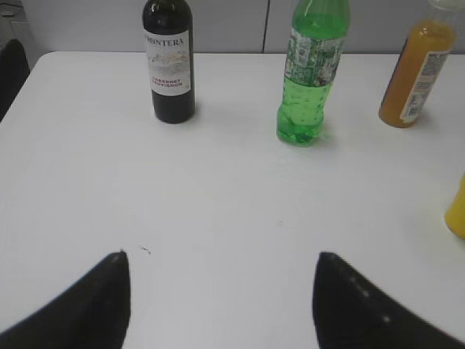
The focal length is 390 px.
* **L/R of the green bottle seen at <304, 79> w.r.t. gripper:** right
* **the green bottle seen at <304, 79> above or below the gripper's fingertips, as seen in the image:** above
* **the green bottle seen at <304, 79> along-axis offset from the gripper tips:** 35.7cm
